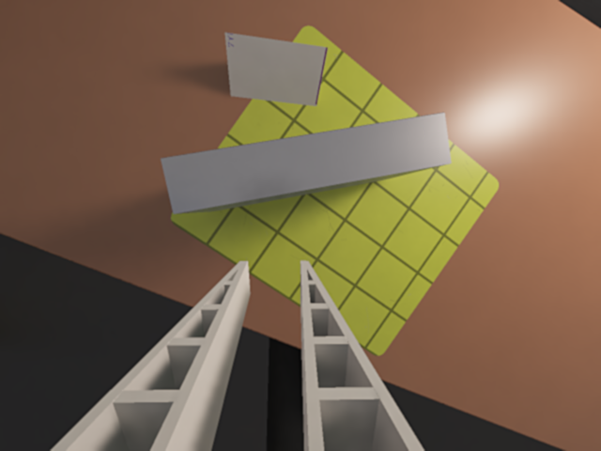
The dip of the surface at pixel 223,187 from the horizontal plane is 0 deg.
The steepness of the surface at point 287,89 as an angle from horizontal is 52 deg.
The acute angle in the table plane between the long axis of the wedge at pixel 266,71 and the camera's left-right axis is 4 deg.
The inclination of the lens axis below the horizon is 83 deg.
